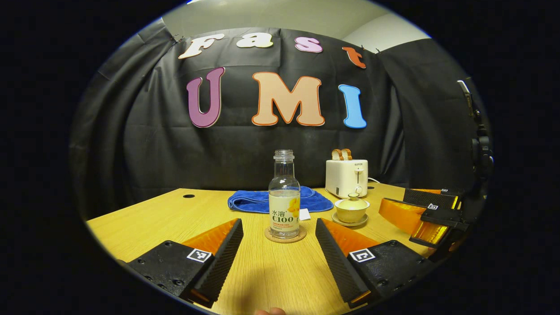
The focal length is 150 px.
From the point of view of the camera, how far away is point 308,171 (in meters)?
0.681

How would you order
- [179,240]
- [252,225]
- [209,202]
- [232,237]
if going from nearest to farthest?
[232,237], [179,240], [252,225], [209,202]

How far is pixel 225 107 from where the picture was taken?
60.9 centimetres

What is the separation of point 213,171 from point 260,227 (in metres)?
0.446

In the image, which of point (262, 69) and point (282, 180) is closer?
point (282, 180)

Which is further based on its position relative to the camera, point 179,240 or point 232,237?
point 179,240

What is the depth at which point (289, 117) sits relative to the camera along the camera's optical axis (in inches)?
25.19

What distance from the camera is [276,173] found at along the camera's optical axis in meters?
0.276

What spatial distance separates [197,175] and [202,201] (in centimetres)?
21.9

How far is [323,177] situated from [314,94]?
481 millimetres

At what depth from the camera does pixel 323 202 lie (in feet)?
1.523

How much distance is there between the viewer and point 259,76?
1.986 ft

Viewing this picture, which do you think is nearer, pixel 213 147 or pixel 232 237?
pixel 232 237

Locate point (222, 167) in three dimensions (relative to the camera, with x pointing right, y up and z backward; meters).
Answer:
(-0.275, -0.052, -0.647)

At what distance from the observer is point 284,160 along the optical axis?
0.271 m

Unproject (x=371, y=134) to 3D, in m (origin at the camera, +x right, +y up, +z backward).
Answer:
(0.555, 0.160, -0.728)

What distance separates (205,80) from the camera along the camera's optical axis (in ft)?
1.722

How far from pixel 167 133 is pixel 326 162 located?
2.799 ft

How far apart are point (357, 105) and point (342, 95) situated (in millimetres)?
112

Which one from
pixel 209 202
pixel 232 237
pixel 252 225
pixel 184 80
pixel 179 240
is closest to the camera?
pixel 232 237

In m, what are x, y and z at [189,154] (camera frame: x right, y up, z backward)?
(-0.454, 0.020, -0.617)

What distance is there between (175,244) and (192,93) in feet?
2.462

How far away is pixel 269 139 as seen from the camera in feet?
2.122
